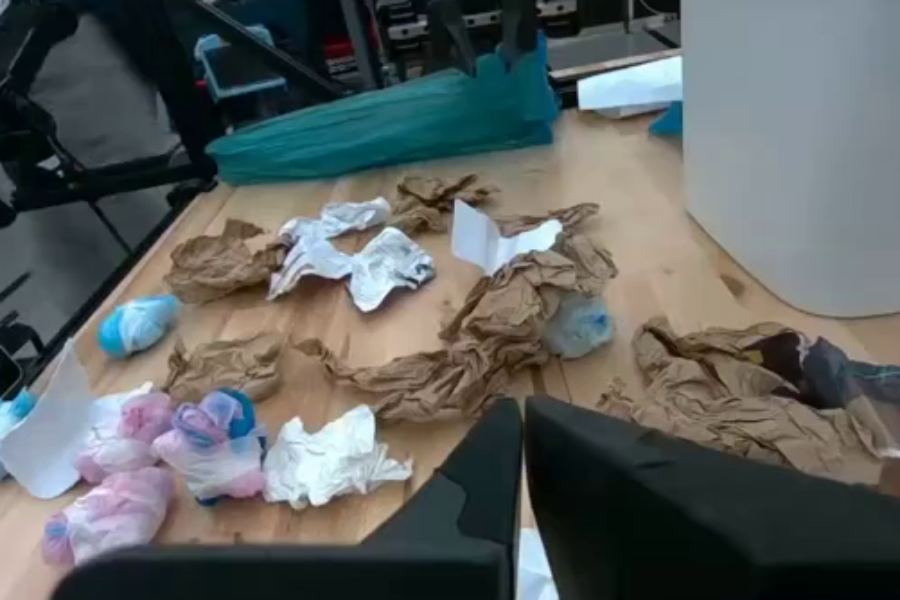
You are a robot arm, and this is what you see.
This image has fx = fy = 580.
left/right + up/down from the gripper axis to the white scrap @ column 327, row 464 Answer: Aligning the claw with the white scrap @ column 327, row 464 in gripper coordinates takes 8 centimeters to the left and 11 centimeters down.
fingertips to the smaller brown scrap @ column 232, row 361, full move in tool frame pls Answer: It's 16 centimeters to the left, 10 centimeters down and 25 centimeters forward in the gripper's frame.
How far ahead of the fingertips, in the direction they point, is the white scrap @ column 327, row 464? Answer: About 15 centimeters.
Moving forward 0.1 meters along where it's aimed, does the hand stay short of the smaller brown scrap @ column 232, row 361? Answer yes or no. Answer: Yes.
